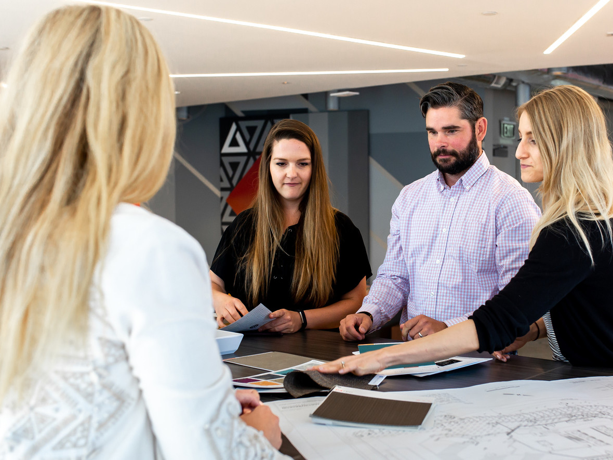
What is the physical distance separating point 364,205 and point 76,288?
7.50 m

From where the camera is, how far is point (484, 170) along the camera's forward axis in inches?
101

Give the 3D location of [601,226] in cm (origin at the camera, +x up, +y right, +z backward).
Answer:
(1, 80, -154)

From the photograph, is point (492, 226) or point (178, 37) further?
point (178, 37)

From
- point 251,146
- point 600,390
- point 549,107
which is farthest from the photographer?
point 251,146

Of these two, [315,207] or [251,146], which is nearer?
[315,207]

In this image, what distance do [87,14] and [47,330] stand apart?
0.42m

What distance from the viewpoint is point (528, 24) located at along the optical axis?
4884 millimetres

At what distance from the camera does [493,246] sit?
2.41 metres

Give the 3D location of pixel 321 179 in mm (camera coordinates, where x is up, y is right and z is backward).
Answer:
(232, 69, -2651)

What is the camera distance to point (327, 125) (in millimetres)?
8245

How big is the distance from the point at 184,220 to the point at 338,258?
698 centimetres

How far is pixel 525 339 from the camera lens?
1.91 meters

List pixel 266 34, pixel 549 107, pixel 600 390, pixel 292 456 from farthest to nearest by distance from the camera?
pixel 266 34
pixel 549 107
pixel 600 390
pixel 292 456

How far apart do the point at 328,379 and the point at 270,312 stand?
67cm

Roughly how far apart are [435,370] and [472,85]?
662cm

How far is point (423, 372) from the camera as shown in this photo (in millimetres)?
1504

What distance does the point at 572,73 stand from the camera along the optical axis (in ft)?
22.8

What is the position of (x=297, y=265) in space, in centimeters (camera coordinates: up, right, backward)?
(-16, -4, -253)

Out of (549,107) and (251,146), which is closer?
(549,107)

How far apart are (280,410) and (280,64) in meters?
5.59

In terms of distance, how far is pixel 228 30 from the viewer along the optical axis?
16.5 feet

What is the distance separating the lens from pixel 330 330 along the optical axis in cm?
240
